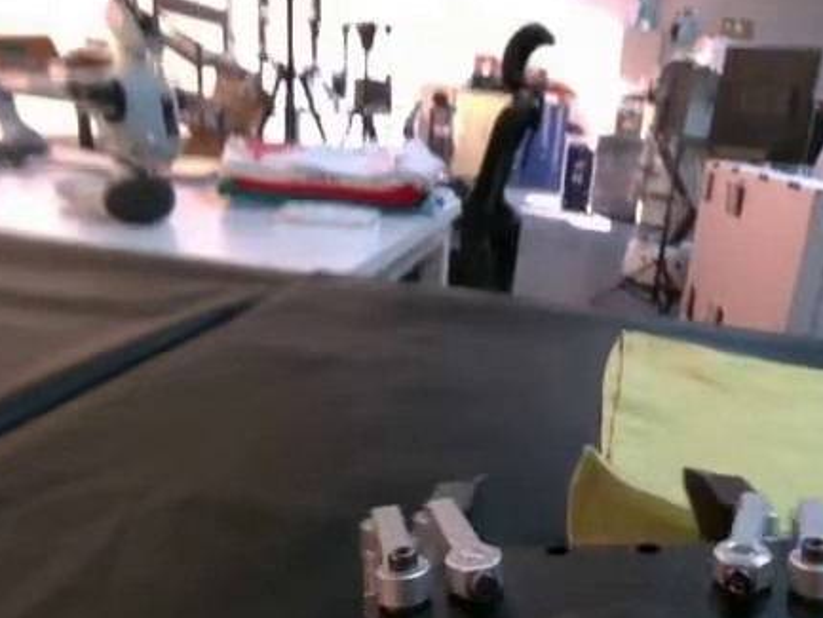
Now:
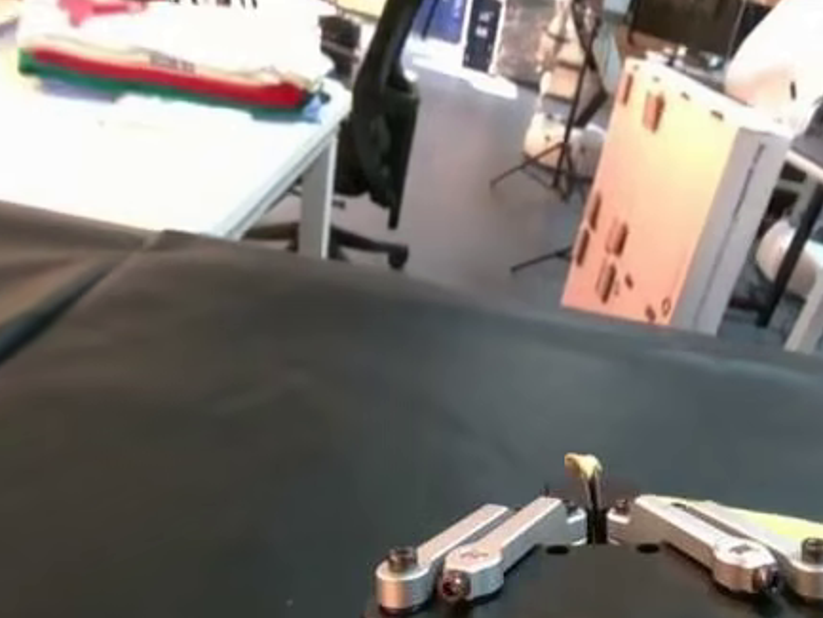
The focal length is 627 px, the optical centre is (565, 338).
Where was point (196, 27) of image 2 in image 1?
[340, 155]
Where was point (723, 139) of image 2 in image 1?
[802, 205]
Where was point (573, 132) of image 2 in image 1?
[667, 249]
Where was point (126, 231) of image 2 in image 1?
[283, 273]
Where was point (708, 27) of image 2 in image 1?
[784, 131]
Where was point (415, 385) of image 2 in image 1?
[510, 355]
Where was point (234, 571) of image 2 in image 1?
[362, 446]
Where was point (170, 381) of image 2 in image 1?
[316, 348]
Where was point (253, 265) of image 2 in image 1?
[380, 289]
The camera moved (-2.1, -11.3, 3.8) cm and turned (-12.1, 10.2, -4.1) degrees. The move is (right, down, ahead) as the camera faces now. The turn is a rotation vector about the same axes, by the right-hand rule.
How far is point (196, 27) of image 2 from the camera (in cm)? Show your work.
In image 1: (340, 155)
Lens distortion: small
Without the rotation = (340, 155) rotated by (12.1, -10.2, 4.1) degrees = (195, -50)
Shift in y = -50 - 27 = -77 px
Pixels from centre = -50 - 338 = -388 px
Depth = (focal length * move down - pixels from centre * move ahead) / shift = (627 * (-11.3) - (-388) * 3.8) / (-77) = (-7085.1 - (-1474.4)) / (-77) = -5610.7 / (-77) = 72.9 cm
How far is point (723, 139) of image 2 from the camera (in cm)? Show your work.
In image 1: (802, 205)
Lens distortion: small
Without the rotation = (802, 205) rotated by (12.1, -10.2, 4.1) degrees = (706, 83)
Shift in y = 83 - 139 = -56 px
Pixels from centre = 83 - 338 = -255 px
Depth = (focal length * move down - pixels from centre * move ahead) / shift = (627 * (-11.3) - (-255) * 3.8) / (-56) = (-7085.1 - (-969)) / (-56) = -6116.1 / (-56) = 109.2 cm
